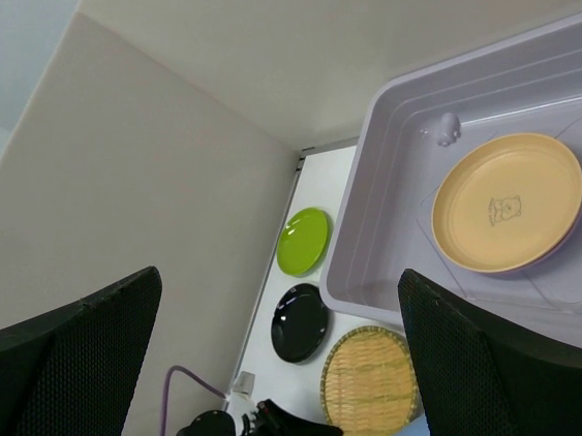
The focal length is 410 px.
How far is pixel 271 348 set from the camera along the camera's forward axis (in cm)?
81.5

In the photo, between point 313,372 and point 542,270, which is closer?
point 542,270

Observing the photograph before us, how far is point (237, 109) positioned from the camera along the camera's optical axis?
932 millimetres

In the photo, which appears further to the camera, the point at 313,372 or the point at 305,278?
the point at 305,278

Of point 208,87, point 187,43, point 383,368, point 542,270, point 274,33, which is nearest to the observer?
point 542,270

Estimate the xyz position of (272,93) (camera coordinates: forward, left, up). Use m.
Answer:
(0.833, 0.038, 0.255)

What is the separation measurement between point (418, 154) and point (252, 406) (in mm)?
503

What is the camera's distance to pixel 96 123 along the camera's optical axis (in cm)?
76.6

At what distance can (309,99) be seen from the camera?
0.815 m

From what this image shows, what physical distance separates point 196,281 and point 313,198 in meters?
0.314

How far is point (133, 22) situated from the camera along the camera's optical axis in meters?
0.737

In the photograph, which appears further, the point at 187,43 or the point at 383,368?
the point at 187,43

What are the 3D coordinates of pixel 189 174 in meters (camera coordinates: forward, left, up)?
(0.879, 0.219, 0.095)

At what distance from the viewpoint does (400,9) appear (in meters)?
0.542

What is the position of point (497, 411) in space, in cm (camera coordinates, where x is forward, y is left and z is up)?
(7.5, -3.9, -3.7)

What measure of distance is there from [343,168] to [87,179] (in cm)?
50.5

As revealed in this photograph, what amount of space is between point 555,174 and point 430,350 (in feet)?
1.637

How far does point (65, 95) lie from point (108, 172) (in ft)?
0.499

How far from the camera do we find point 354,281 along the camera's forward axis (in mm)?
639

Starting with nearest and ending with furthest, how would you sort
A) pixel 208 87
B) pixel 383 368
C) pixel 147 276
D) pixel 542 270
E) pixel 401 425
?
pixel 147 276 → pixel 542 270 → pixel 401 425 → pixel 383 368 → pixel 208 87

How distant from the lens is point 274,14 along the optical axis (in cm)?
62.1

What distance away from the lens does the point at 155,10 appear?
0.692 m

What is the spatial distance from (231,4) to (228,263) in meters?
0.533
